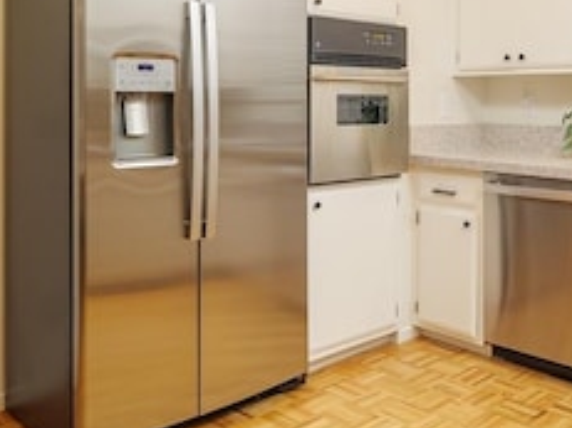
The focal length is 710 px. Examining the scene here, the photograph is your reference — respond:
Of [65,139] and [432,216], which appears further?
[432,216]

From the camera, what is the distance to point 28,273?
110 inches

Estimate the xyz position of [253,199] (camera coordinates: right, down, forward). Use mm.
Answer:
(-105, -71, 2793)

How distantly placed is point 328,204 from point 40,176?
1.13 meters

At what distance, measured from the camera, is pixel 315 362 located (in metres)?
3.27

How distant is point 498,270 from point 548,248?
0.95ft

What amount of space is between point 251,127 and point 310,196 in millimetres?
478

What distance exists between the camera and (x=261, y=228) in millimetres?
2830

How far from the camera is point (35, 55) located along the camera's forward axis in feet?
8.55

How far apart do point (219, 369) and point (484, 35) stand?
2003 mm

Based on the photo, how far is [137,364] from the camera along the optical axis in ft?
8.58

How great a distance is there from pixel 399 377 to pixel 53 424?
134 cm

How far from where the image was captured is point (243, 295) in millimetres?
2833

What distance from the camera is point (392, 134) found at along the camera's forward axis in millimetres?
3293

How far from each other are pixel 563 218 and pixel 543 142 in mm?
836

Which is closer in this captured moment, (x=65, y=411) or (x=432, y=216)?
(x=65, y=411)

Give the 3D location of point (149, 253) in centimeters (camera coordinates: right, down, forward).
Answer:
(-44, 11, 257)

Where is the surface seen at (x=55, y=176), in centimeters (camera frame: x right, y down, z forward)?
(-75, -15, 254)

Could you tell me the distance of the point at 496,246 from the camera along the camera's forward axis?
311cm

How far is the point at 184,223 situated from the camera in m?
2.61

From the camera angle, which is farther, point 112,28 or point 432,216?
point 432,216
